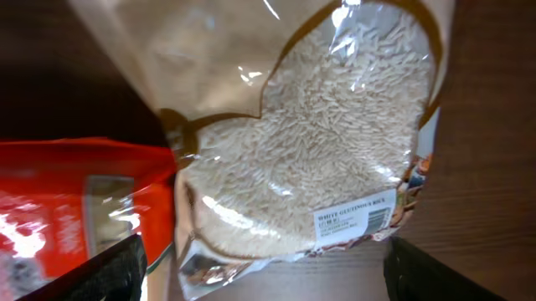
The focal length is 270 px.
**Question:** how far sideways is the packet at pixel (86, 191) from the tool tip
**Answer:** left 7cm

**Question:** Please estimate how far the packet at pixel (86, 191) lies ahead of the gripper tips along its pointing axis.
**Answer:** roughly 2cm

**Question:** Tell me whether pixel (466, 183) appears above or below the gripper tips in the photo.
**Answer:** above

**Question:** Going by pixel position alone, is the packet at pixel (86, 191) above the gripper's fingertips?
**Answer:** yes

